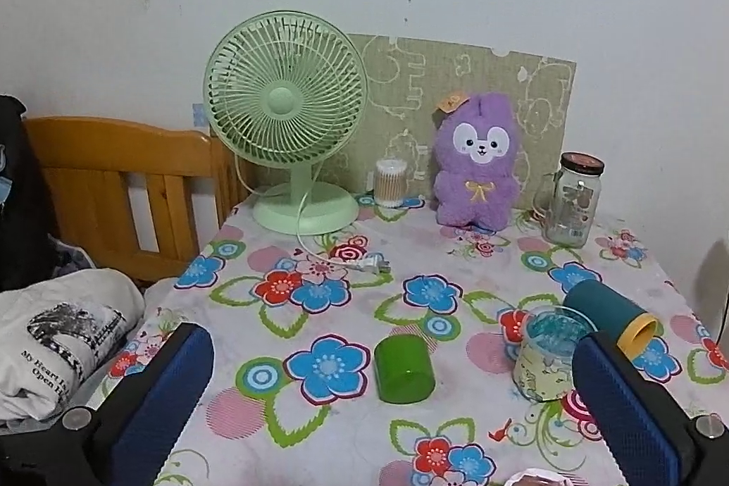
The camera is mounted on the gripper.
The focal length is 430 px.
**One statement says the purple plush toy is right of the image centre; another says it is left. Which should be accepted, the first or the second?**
the first

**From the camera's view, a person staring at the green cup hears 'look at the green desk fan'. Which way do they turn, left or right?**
left

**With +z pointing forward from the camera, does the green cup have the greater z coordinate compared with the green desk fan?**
no

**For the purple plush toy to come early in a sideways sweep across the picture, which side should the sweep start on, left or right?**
right

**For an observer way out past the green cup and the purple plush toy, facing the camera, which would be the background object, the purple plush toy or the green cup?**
the green cup

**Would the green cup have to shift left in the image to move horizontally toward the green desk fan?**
yes

